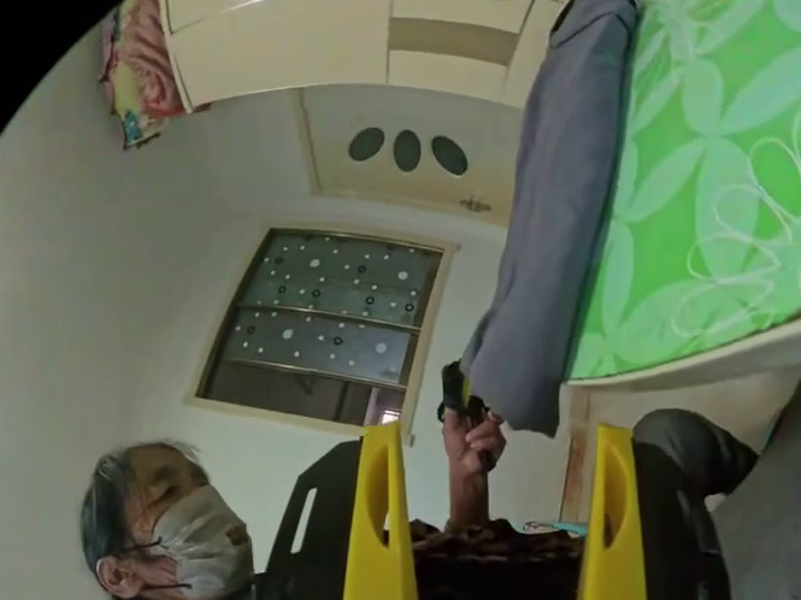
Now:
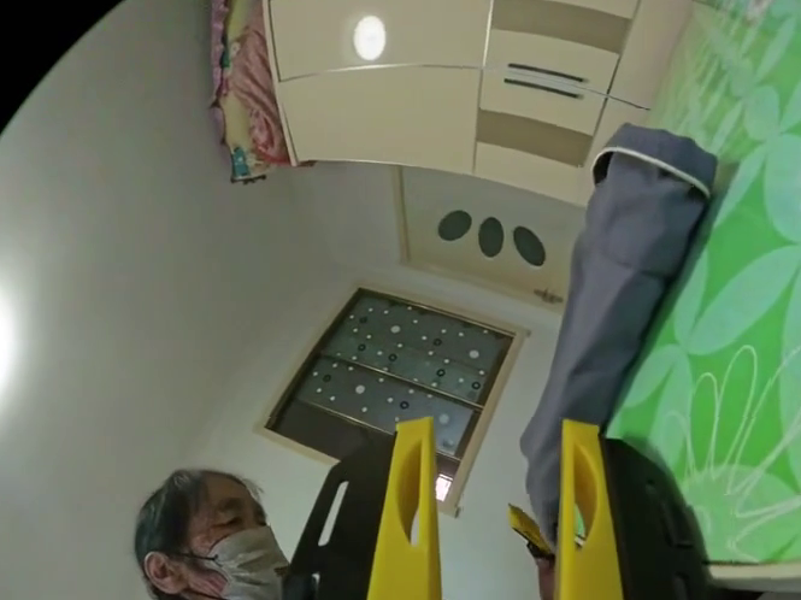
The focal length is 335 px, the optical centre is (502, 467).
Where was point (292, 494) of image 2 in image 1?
[232, 454]
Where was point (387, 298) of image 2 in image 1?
[301, 233]
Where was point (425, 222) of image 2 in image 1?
[334, 146]
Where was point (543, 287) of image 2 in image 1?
[468, 196]
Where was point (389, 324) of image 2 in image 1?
[308, 260]
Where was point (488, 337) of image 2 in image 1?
[416, 256]
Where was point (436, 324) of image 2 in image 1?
[358, 251]
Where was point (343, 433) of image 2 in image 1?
[278, 382]
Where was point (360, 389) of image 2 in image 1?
[288, 334]
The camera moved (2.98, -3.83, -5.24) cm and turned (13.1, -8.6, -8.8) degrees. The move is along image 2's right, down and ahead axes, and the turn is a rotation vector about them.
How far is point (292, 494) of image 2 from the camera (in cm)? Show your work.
Match in image 1: (232, 454)
Lens distortion: too large to triangulate
Estimated depth: about 196.1 cm
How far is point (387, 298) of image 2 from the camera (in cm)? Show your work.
Match in image 1: (301, 233)
Lens distortion: too large to triangulate
Estimated depth: about 250.3 cm
